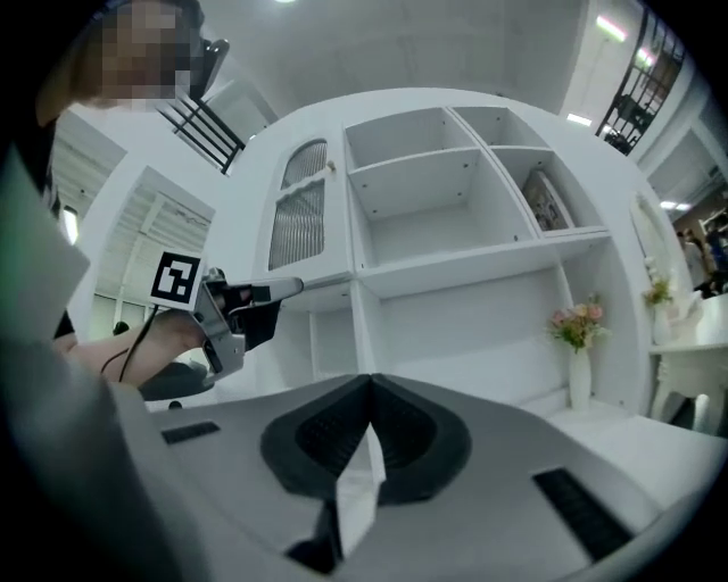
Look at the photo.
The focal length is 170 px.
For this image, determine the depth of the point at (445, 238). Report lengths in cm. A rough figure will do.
57 cm.
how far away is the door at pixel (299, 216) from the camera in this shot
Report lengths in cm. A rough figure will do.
42 cm.
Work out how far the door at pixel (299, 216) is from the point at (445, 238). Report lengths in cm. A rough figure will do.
48 cm.
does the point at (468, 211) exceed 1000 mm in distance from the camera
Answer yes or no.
No.
